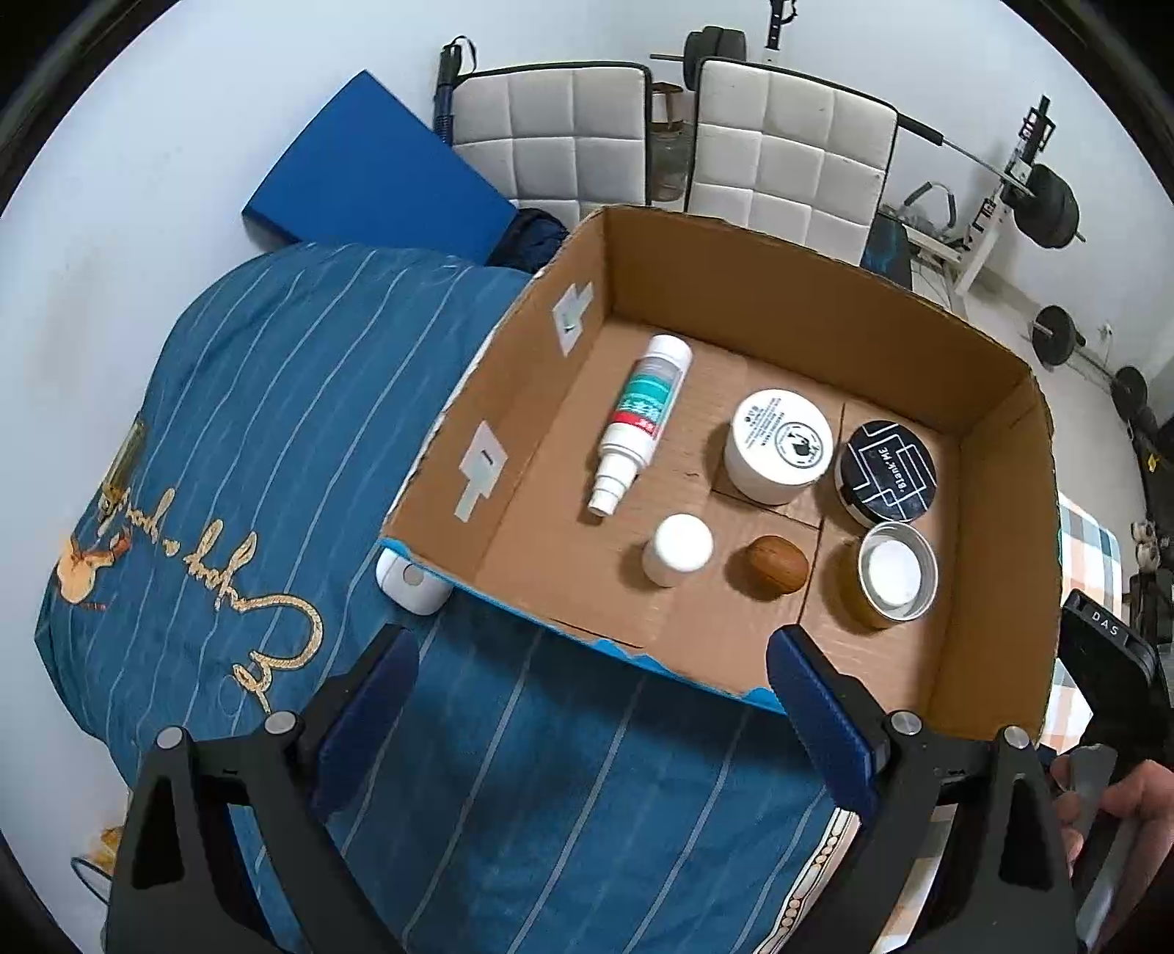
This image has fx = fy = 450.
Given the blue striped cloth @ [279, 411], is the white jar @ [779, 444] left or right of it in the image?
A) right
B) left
A)
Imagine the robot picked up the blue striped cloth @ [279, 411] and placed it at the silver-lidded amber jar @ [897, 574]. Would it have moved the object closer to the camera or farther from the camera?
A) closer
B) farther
A)
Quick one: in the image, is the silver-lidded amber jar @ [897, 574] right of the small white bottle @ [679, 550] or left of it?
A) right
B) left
A)
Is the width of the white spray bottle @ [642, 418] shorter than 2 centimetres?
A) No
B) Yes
A)
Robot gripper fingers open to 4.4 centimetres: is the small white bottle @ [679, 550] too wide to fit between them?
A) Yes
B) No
B)
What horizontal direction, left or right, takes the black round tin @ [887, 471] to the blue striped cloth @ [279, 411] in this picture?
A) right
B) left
B)
